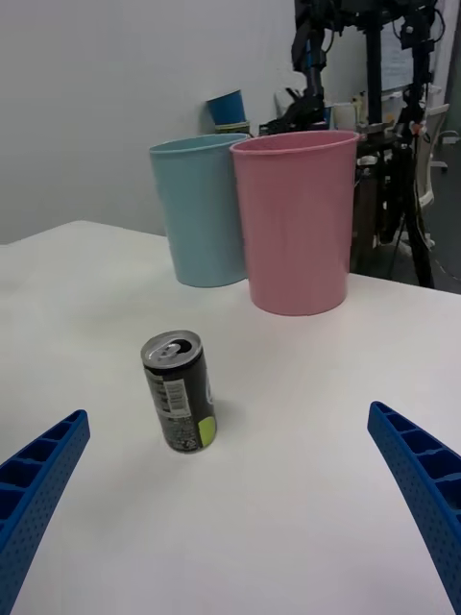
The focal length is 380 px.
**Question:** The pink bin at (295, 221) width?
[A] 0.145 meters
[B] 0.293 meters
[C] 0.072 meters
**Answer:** A

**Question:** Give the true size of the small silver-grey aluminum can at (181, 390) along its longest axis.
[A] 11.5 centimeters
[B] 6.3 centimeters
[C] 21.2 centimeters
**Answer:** A

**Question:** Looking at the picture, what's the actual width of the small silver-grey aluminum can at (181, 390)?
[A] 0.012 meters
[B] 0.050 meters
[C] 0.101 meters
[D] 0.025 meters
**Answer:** B

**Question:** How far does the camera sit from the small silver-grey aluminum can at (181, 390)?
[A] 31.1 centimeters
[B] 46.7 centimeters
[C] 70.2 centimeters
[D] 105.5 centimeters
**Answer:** A

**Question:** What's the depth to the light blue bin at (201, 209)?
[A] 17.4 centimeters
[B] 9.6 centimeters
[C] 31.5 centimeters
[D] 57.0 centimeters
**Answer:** D

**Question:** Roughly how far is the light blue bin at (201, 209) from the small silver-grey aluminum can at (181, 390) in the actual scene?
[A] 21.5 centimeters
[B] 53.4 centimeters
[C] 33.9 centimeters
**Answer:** C

